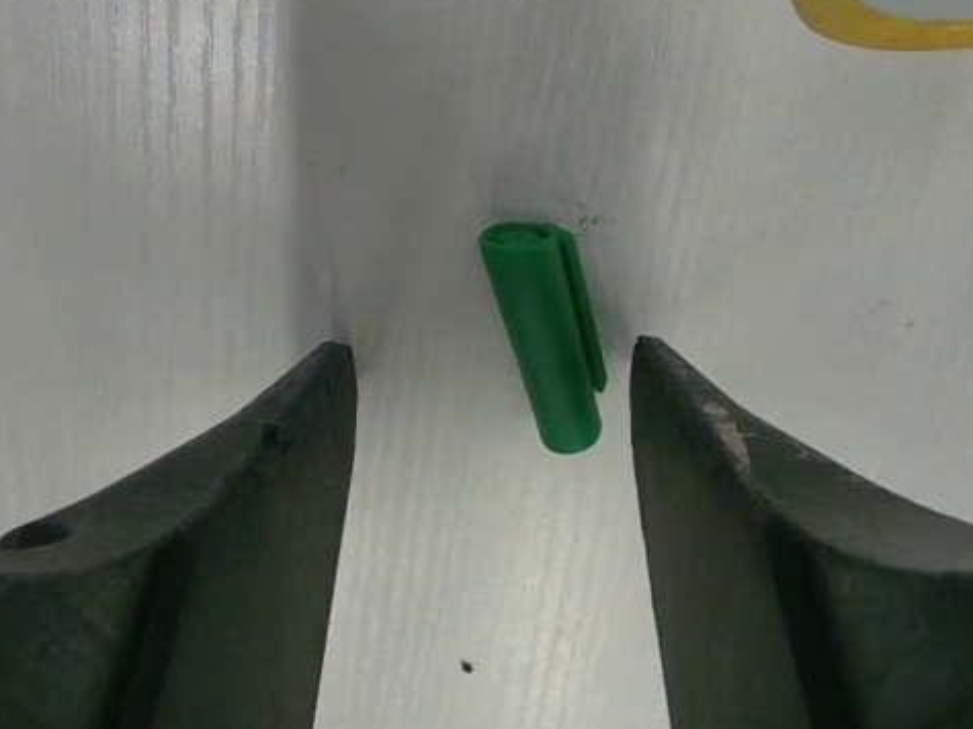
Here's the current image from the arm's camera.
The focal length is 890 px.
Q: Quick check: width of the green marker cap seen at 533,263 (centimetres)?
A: 1.4 centimetres
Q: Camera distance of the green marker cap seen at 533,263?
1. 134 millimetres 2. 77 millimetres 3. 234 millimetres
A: 1
